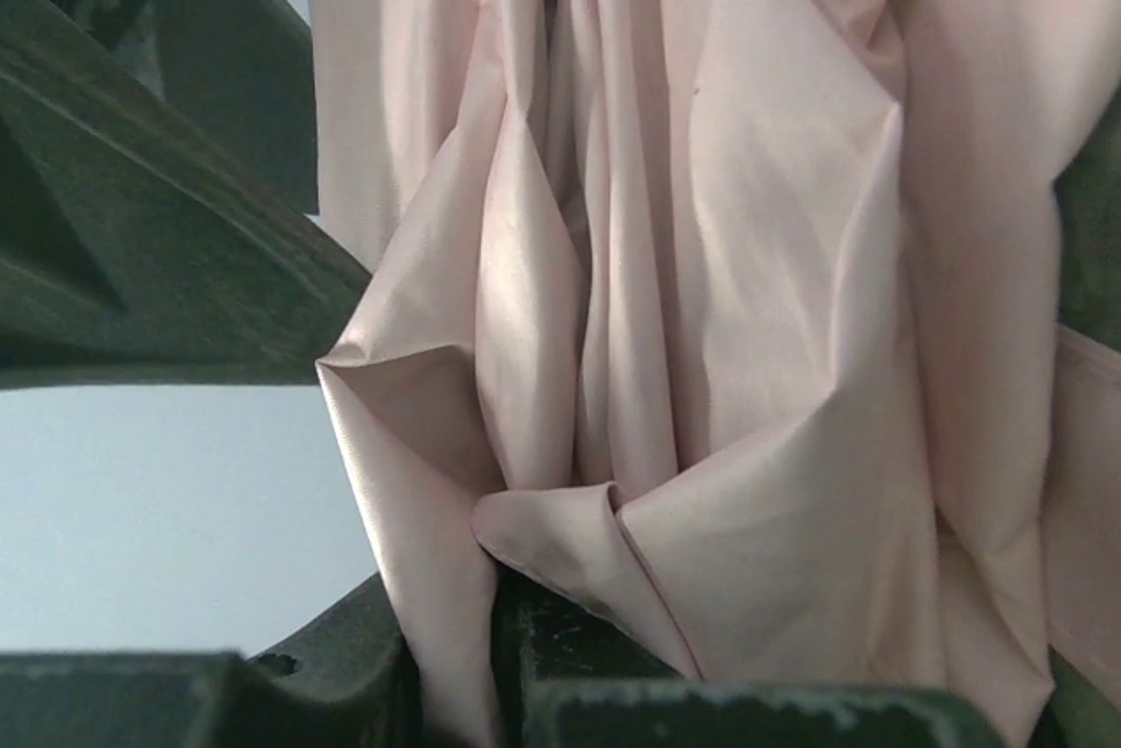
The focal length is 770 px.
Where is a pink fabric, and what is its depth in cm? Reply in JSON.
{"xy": [686, 372], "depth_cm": 11.9}
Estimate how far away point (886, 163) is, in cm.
9.9
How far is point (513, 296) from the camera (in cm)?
11.1
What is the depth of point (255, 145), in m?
0.162
